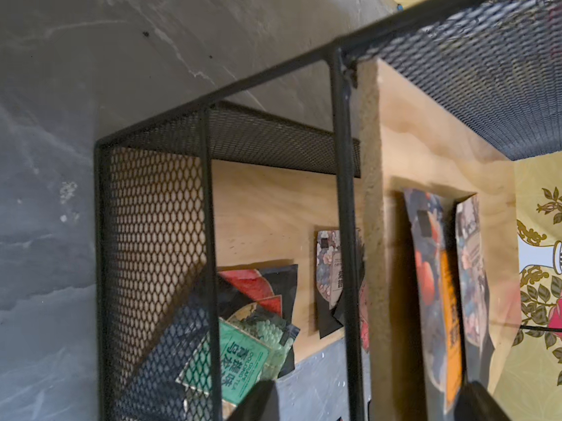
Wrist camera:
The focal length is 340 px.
Along the camera's viewing axis, point <377, 217> is ninety-three millimetres out.
When point <460, 83> and point <160, 37> are compared by distance to the camera, the closer is point <460, 83>.
By my estimate, point <494, 208> is two hundred four millimetres from the camera.
The camera is separated from point <137, 402> by one hundred seventy-nine millimetres.
The Euclidean distance from point <554, 395> to point <460, 83> measures eight hundred thirty millimetres.
Point <554, 395> is at a depth of six hundred six millimetres.
The distance between the lens and point <62, 334> is one hundred ninety-two millimetres.
